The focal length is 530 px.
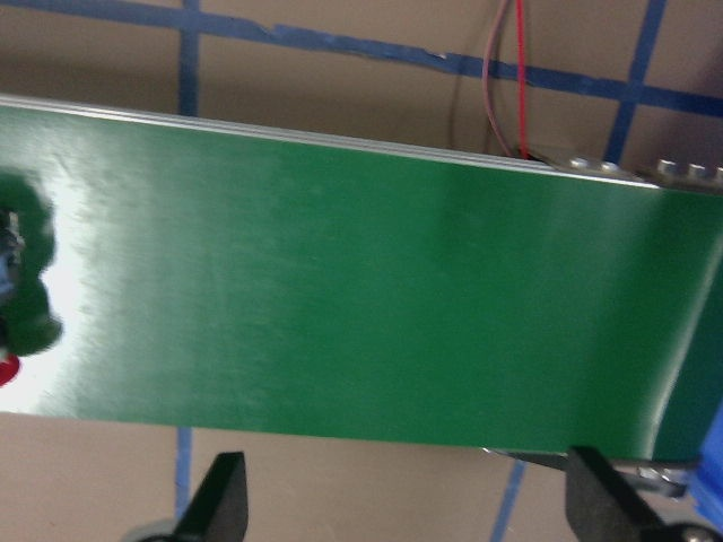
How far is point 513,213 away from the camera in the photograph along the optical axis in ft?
0.783

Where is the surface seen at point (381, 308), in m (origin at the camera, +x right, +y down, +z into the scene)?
(0.008, 0.018, 0.254)

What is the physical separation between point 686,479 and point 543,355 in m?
0.127

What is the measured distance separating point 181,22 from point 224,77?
0.033m

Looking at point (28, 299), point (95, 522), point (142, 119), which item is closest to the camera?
point (142, 119)

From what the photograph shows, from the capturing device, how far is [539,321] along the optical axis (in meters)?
0.259

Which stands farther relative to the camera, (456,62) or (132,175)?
(456,62)

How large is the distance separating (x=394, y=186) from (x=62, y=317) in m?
0.167

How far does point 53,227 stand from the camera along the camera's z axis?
23.3 cm

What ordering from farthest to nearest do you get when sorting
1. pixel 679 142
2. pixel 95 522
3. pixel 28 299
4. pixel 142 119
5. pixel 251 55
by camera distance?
pixel 95 522 > pixel 679 142 > pixel 251 55 > pixel 28 299 > pixel 142 119

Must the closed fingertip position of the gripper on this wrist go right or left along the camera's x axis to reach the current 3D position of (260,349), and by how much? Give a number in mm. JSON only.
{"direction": "left", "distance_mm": 62}

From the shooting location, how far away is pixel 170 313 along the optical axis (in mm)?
249

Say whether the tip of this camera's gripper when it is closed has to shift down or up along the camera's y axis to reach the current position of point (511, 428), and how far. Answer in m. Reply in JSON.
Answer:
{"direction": "down", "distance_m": 0.026}

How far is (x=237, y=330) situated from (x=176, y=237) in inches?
2.06

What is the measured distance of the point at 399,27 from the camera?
0.890 feet

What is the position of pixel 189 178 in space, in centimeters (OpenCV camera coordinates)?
(-7.6, -4.0, 22.8)

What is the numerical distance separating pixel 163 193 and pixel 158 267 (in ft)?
0.114

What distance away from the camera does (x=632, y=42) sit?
278mm

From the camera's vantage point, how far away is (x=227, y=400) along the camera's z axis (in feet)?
0.868

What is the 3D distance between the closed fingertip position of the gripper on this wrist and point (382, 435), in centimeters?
11.8

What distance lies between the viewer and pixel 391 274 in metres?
0.248

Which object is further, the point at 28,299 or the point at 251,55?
the point at 251,55

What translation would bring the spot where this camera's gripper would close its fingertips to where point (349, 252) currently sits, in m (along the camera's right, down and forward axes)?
(-0.018, -0.066, 0.083)

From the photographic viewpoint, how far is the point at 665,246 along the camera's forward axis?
24.7 centimetres

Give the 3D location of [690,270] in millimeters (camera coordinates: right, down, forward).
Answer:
(157, 0, 252)

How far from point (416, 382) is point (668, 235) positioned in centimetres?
13.9

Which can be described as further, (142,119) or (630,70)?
(630,70)
